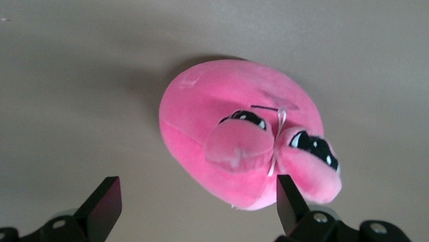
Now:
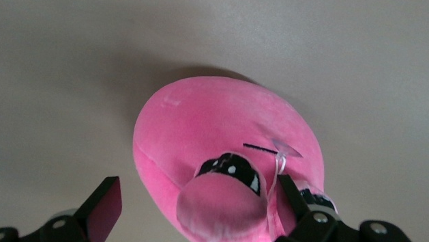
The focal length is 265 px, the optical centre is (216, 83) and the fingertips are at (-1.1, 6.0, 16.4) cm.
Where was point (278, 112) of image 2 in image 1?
[277, 81]
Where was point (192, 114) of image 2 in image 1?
[207, 88]
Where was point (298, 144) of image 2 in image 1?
[296, 103]
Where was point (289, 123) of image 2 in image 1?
[287, 88]
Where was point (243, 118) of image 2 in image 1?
[248, 87]
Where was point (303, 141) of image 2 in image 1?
[301, 102]
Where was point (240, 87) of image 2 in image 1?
[242, 64]
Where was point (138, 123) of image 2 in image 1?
[162, 105]
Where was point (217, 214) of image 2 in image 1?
[235, 143]
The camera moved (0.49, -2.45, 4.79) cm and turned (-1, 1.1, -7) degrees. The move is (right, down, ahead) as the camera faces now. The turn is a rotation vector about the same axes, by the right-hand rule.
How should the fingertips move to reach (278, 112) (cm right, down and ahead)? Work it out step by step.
In image 1: (277, 81)
Lens distortion: small
Corrected for the turn = (277, 81) rotated by (1, -1.1, 7) degrees = (272, 84)
Disparity in y = 84 − 112 = -28 px
Pixels from centre = 84 − 83 = 1 px
Depth = (focal length × move down − pixels from centre × move ahead) ÷ disparity = (265 × (-2.45) − 1 × 4.79) ÷ (-28) = (-649.25 − 4.79) ÷ (-28) = -654.04 ÷ (-28) = 23.4 cm
Right of the camera = (x − centre x) × depth ÷ focal length = (278 − 216) × 23.4 ÷ 265 = 5.5 cm
Down from the camera = (y − centre y) × depth ÷ focal length = (112 − 83) × 23.4 ÷ 265 = 2.6 cm
From the fingertips = (right, down, depth) − fingertips = (5.5, 2.6, 23.4) − (-1.1, 6.0, 16.4) = (6.6, -3.4, 7.0) cm
Between the fingers? no
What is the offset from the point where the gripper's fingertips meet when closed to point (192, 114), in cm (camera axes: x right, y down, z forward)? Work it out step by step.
In image 1: (207, 88)
Lens distortion: small
Corrected for the turn = (207, 88) rotated by (1, -1.1, 7) degrees = (202, 82)
Disparity in y = 82 − 114 = -32 px
Pixels from centre = 82 − 83 = -1 px
Depth = (focal length × move down − pixels from centre × move ahead) ÷ disparity = (265 × (-2.45) − (-1) × 4.79) ÷ (-32) = (-649.25 − (-4.79)) ÷ (-32) = -644.46 ÷ (-32) = 20.1 cm
Right of the camera = (x − centre x) × depth ÷ focal length = (192 − 216) × 20.1 ÷ 265 = -1.8 cm
Down from the camera = (y − centre y) × depth ÷ focal length = (114 − 83) × 20.1 ÷ 265 = 2.4 cm
From the fingertips = (right, down, depth) − fingertips = (-1.8, 2.4, 20.1) − (-1.1, 6.0, 16.4) = (-0.7, -3.6, 3.7) cm
Between the fingers? no
